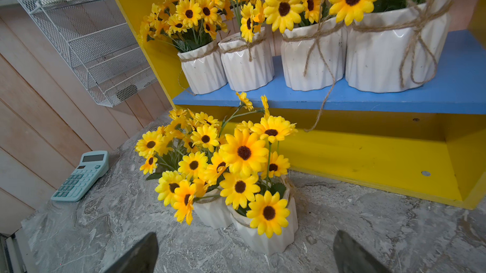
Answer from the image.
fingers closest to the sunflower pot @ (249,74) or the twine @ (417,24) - The twine.
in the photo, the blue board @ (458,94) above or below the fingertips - Above.
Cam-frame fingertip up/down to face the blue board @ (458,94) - Up.
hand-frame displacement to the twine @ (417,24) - Right: 15.9 cm / up: 10.3 cm / forward: 13.6 cm.
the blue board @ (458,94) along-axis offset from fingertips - 12.2 cm.
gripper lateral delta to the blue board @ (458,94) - Right: 21.4 cm.
